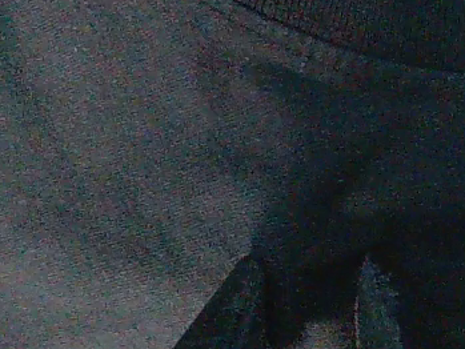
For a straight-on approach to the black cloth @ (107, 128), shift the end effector 41 mm to the left and 20 mm up.
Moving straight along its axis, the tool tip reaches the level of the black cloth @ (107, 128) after 19 mm.
